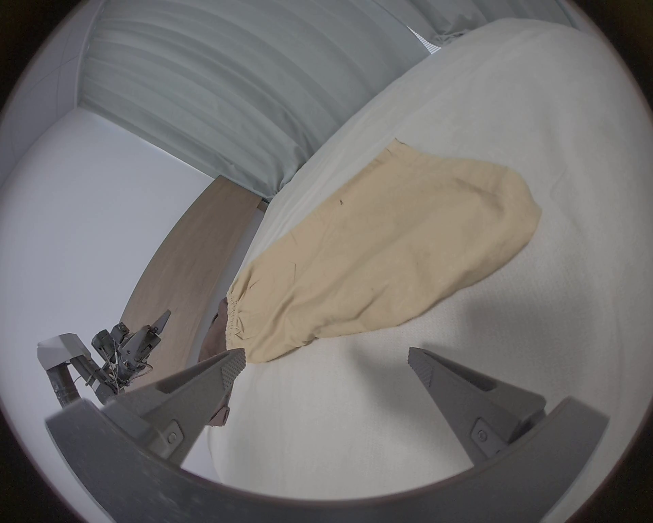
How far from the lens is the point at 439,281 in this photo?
102 mm

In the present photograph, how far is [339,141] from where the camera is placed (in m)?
0.633

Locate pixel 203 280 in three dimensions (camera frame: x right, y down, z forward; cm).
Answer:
(-67.4, 10.1, 85.6)

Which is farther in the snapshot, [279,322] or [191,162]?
[191,162]

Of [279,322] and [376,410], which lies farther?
[279,322]

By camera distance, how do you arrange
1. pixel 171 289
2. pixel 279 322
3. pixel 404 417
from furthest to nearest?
pixel 171 289 → pixel 279 322 → pixel 404 417

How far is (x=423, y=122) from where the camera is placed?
0.749 ft

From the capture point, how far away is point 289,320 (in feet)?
0.694

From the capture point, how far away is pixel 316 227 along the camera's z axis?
1.013 ft

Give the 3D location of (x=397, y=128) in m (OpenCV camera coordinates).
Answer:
(0.148, -0.273, 0.291)

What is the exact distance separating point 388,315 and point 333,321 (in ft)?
0.184

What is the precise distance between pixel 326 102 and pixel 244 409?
1269 mm

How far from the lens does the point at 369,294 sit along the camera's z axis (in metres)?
0.135

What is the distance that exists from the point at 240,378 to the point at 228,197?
120.1 centimetres

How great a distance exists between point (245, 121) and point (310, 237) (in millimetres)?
1099

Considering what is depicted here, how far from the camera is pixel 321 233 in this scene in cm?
29.6

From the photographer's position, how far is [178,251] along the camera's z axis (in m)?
0.813

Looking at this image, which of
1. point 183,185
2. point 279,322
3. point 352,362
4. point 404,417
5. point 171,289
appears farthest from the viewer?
point 183,185

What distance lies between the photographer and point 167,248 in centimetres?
78.2

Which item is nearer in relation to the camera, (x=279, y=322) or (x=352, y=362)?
(x=352, y=362)

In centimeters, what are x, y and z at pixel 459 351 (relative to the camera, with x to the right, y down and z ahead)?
(8.4, 5.6, 8.6)

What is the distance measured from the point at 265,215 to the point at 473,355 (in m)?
1.292

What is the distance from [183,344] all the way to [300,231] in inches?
34.08
